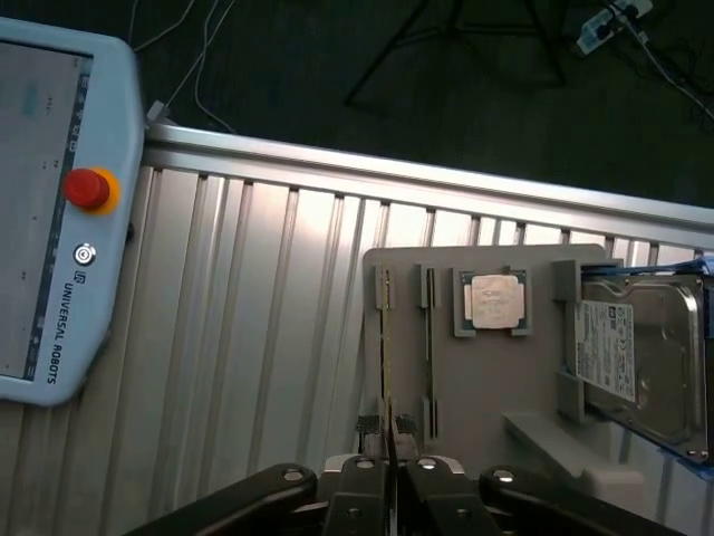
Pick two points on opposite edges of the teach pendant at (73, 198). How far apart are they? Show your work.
Real size ≈ 28.8 cm
Opposite edges: (73, 30), (73, 394)
Size in the image = 394 − 30 = 364 px
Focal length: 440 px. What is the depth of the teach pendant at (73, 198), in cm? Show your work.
Depth = focal length × real size ÷ size in the image = 440 × 28.8 ÷ 364 = 34.8 cm
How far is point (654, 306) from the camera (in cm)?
25.7
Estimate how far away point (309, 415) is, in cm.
37.4
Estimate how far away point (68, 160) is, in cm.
34.4
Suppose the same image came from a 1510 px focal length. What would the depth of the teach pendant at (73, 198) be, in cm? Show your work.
Depth = focal length × real size ÷ size in the image = 1510 × 28.8 ÷ 364 = 119.5 cm
